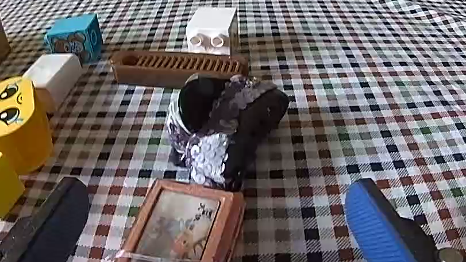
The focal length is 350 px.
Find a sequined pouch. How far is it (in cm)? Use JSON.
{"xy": [225, 130], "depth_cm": 16.3}
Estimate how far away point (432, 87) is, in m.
0.22
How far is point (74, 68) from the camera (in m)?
0.25
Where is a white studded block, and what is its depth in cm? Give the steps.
Location: (211, 31)
Edges: (185, 31), (237, 31)
Span in the image = 237 - 185 = 52 px
Real span ≈ 3.7 cm
Depth = focal length · real span / span in the image = 350 · 3.7 / 52 = 24.9 cm
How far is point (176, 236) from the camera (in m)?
0.13
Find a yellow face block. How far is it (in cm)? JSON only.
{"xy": [15, 122], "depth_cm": 17.3}
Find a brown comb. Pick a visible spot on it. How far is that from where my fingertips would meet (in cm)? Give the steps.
Where the fingertips would meet: pixel (218, 181), depth ≈ 12.9 cm
Brown comb: pixel (180, 67), depth ≈ 23.7 cm
Ahead = object depth - fingertip depth = 23.7 - 12.9 = 10.8 cm
Right of the fingertips ≈ -2.5 cm
Down from the fingertips ≈ -4.7 cm
Total distance = √(ahead² + right² + down²) = √(10.8² + (-2.5)² + (-4.7)²) = 12.0 cm
